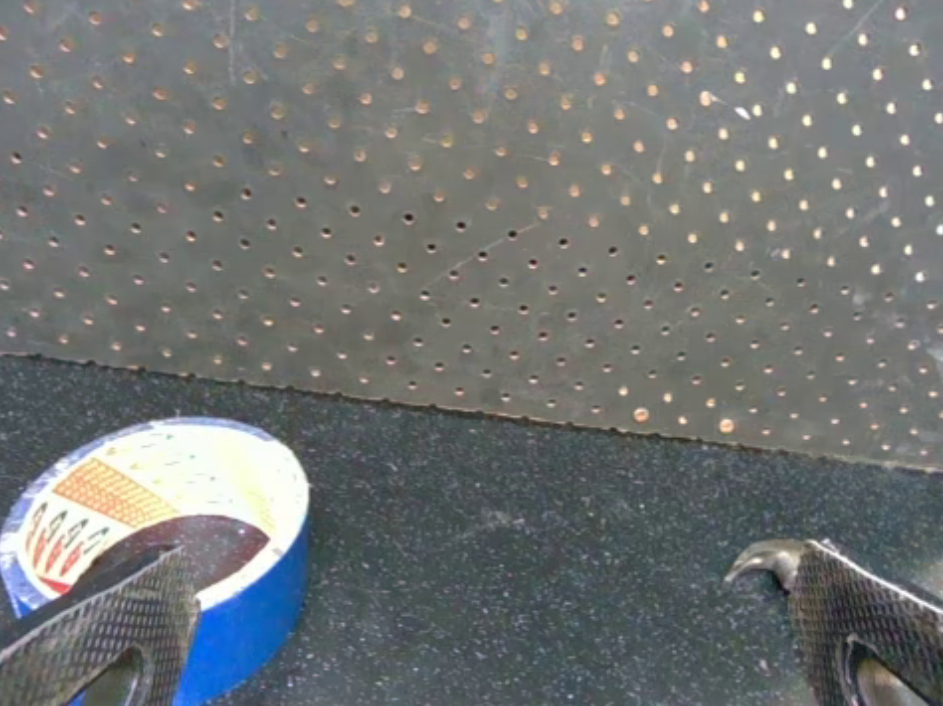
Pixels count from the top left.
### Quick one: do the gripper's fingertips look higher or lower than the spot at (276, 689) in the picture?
In the picture, the gripper's fingertips appear higher than the spot at (276, 689).

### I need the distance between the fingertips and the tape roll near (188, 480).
approx 0.198 metres

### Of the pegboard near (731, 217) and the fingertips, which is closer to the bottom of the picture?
The fingertips are nearer the bottom of the picture than the pegboard near (731, 217).

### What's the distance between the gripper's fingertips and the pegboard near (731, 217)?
The gap is 0.274 metres.

